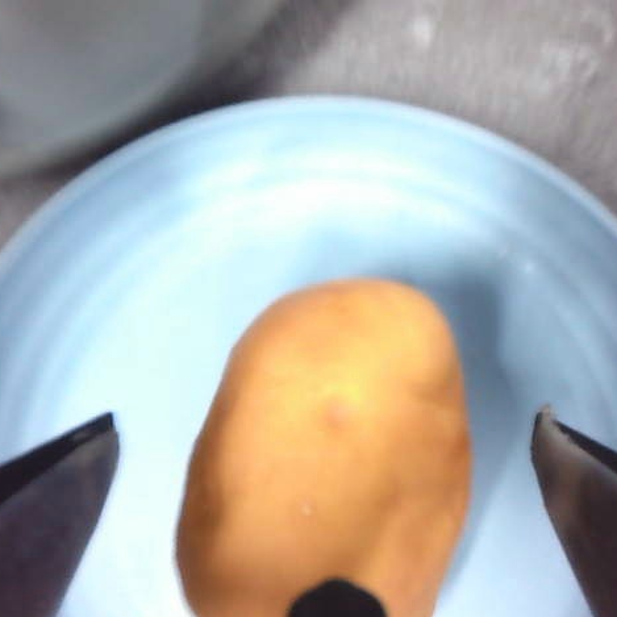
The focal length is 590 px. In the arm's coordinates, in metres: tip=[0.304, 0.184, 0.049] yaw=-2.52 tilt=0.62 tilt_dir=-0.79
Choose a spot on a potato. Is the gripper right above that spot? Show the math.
Potato: pixel (337, 436)
Going straight down, the gripper lands at: (327, 428)
Error right in the picture: about 0.004 m
Error up in the picture: about -0.003 m
Picture right, in the arm's axes = (cos(yaw), sin(yaw)) = (cos(-2.52), sin(-2.52)) = (-0.813, -0.582)
Picture up, in the arm's axes = (-sin(yaw), cos(yaw)) = (0.582, -0.813)
Move = error right * picture right + error up * picture up = 0.004 * (-0.813, -0.582) + (-0.003) * (0.582, -0.813) = (-0.005, 0.000) m
Goal = tip + move = (0.304, 0.184) + (-0.005, 0.000) = (0.299, 0.184) m
Length of the move = sqrt((-0.005)^2 + 0.000^2) = 0.005 m
Lined up (within 0.02 m)? 0.005 < 0.02, so yes
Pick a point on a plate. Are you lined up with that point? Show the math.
Plate: pixel (292, 197)
Going straight down, the gripper lands at: (327, 428)
Error right in the picture: about -0.013 m
Error up in the picture: about 0.066 m
Picture right, in the arm's axes = (cos(yaw), sin(yaw)) = (cos(-2.52), sin(-2.52)) = (-0.813, -0.582)
Picture up, in the arm's axes = (-sin(yaw), cos(yaw)) = (0.582, -0.813)
Move = error right * picture right + error up * picture up = -0.013 * (-0.813, -0.582) + 0.066 * (0.582, -0.813) = (0.049, -0.046) m
Goal = tip + move = (0.304, 0.184) + (0.049, -0.046) = (0.353, 0.138) m
Length of the move = sqrt(0.049^2 + (-0.046)^2) = 0.067 m
Lined up (within 0.02 m)? 0.067 >= 0.02, so no
